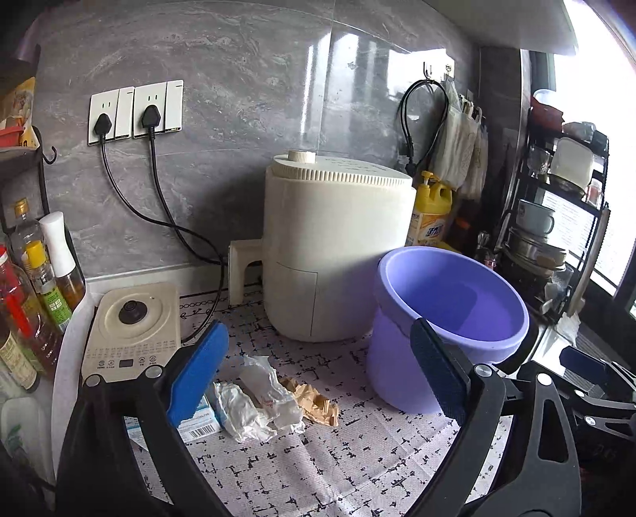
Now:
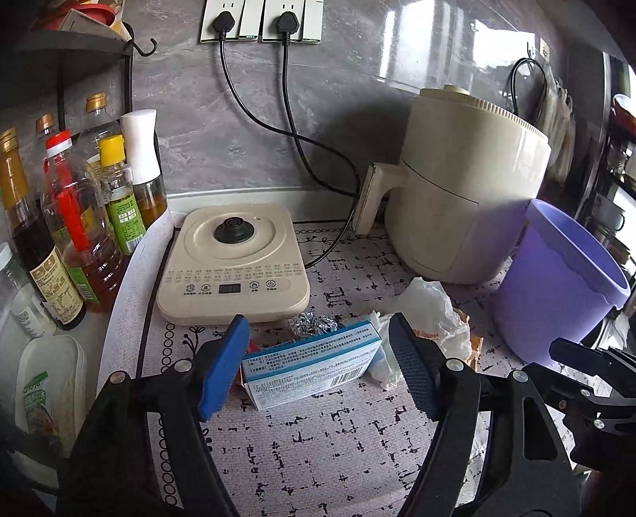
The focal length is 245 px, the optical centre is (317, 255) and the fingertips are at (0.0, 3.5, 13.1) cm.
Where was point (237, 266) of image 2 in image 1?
[132, 344]
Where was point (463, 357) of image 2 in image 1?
[294, 421]
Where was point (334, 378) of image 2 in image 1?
[190, 431]
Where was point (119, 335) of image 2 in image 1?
[61, 401]
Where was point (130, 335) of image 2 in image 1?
[69, 400]
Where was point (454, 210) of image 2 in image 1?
[298, 282]
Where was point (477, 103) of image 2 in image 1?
[307, 175]
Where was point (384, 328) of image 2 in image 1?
[226, 396]
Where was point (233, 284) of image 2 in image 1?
[128, 360]
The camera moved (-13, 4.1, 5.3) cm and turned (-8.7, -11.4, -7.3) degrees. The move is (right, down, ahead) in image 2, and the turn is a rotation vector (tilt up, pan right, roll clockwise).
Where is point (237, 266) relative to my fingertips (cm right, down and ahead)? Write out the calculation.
Match in image 1: (132, 344)
Lens distortion: too large to triangulate
Depth by eye ~ 27.6 cm
Right of the camera ~ -9.3 cm
Down from the camera ~ 1.3 cm
From the fingertips = (right, down, depth) - fingertips = (-9.3, 1.3, 27.6) - (0.0, 3.5, 13.1) = (-9.3, -2.2, 14.5) cm
Between the fingers? no
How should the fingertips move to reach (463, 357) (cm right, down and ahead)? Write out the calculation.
Match in image 1: (294, 421)
Lens distortion: too large to triangulate
Depth by eye ~ 17.9 cm
Right of the camera ~ 13.3 cm
Down from the camera ~ 9.3 cm
From the fingertips = (right, down, depth) - fingertips = (13.3, 9.3, 17.9) - (0.0, 3.5, 13.1) = (13.3, 5.8, 4.8) cm
Between the fingers? no
